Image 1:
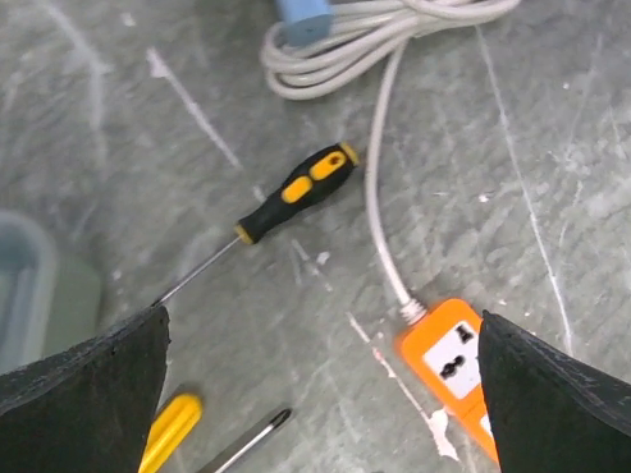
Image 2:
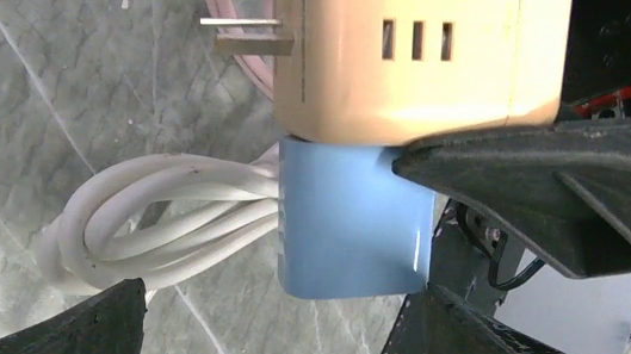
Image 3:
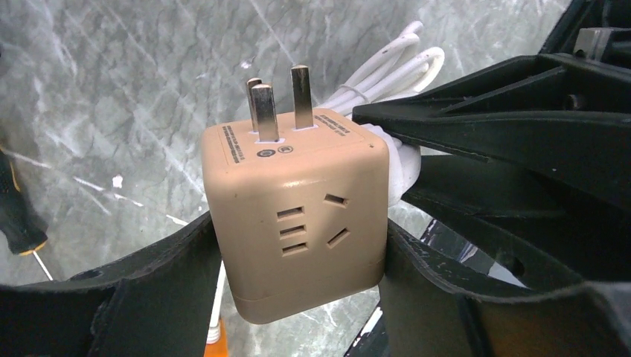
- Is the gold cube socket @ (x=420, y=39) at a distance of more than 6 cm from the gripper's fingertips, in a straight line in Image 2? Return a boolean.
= true
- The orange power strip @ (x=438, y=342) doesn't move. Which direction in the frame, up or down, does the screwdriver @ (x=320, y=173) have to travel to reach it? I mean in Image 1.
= down
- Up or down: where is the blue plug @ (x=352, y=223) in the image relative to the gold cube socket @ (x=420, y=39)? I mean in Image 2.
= down
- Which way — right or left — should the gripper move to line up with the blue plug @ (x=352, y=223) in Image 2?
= right
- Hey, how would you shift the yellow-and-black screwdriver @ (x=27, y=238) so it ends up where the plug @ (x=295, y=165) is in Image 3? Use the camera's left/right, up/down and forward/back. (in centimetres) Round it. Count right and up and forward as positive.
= +16, +4, -9
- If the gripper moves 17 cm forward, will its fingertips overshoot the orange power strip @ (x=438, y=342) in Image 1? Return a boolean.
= true
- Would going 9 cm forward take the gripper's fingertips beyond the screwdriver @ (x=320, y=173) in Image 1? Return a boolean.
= false
